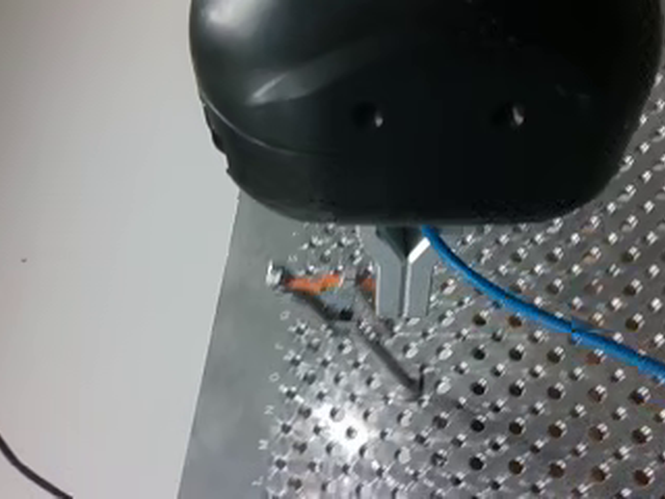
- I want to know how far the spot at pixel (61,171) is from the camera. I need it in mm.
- about 1484mm
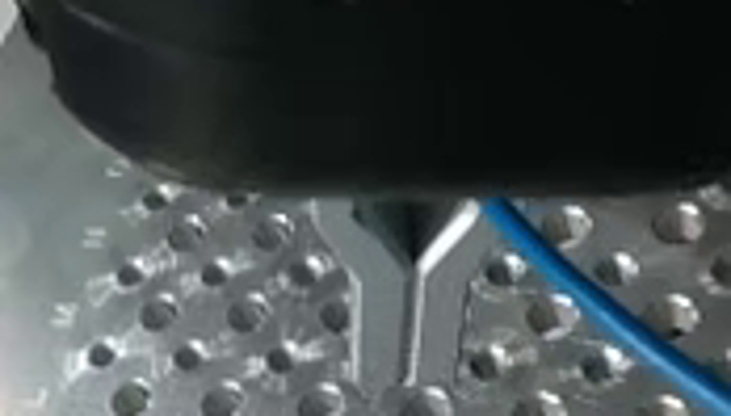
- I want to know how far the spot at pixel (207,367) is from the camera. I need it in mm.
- about 239mm
